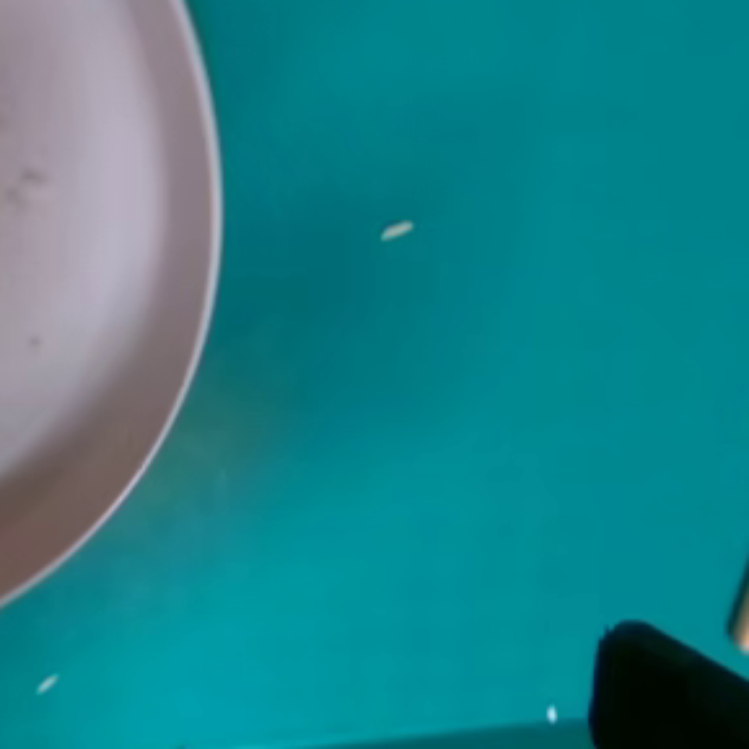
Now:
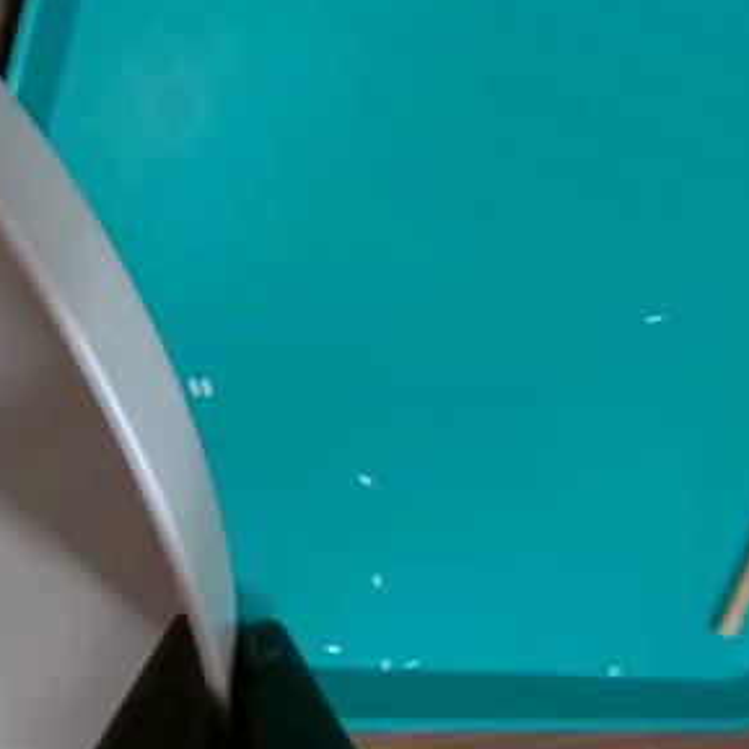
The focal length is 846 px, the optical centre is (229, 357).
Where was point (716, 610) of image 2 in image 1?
[729, 611]
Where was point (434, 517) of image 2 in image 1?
[108, 593]
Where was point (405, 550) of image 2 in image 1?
[85, 639]
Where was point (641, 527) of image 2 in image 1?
[516, 534]
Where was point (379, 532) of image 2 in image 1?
[28, 626]
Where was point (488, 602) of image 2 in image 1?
[269, 673]
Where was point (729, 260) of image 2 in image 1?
[534, 79]
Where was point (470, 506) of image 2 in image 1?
[165, 569]
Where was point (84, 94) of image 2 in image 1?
out of view
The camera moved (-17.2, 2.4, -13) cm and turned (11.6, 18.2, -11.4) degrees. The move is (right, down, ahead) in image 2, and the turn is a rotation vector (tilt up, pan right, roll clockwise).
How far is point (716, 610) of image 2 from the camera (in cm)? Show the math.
Match in image 1: (729, 611)
Lens distortion: small
Without the rotation = (729, 611) rotated by (-11.6, -18.2, 11.4) degrees = (371, 838)
Parallax in x = 371 - 716 = -345 px
Pixels from centre = 371 - 229 = 142 px
Depth = (focal length * move right - pixels from centre * move ahead) / parallax = (846 * (-17.2) - 142 * (-13)) / (-345) = (-14551.2 - (-1846)) / (-345) = -12705.2 / (-345) = 36.8 cm
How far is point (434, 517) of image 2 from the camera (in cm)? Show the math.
Match in image 1: (108, 593)
Lens distortion: small
Without the rotation = (108, 593) rotated by (-11.6, -18.2, 11.4) degrees = (-290, 768)
Parallax in x = -290 - 434 = -724 px
Pixels from centre = -290 - 229 = -519 px
Depth = (focal length * move right - pixels from centre * move ahead) / parallax = (846 * (-17.2) - (-519) * (-13)) / (-724) = (-14551.2 - 6747) / (-724) = -21298.2 / (-724) = 29.4 cm
